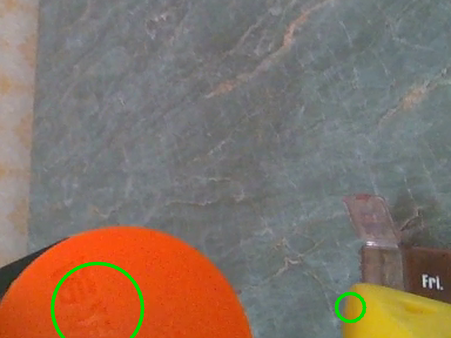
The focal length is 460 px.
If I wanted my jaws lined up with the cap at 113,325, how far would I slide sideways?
left: 0.009 m
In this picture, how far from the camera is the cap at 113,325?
0.084 m
